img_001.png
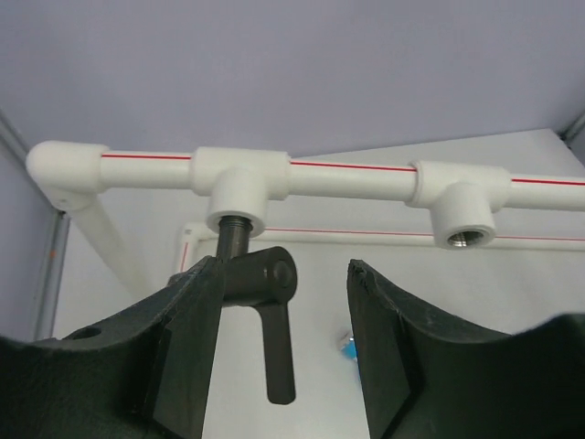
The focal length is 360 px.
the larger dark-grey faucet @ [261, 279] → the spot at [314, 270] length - 461 mm
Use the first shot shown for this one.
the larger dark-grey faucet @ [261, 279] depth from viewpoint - 182 mm
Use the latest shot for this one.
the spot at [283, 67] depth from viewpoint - 604 mm
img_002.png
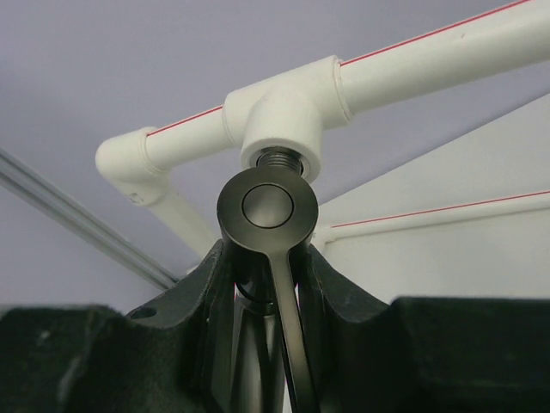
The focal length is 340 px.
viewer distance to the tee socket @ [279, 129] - 143 mm
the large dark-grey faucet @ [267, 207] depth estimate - 109 mm
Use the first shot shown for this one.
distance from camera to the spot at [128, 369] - 62 mm
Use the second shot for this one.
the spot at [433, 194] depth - 548 mm
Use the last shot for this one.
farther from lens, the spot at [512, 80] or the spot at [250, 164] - the spot at [512, 80]
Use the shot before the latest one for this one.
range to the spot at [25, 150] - 615 mm
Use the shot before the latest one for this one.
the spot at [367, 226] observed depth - 693 mm
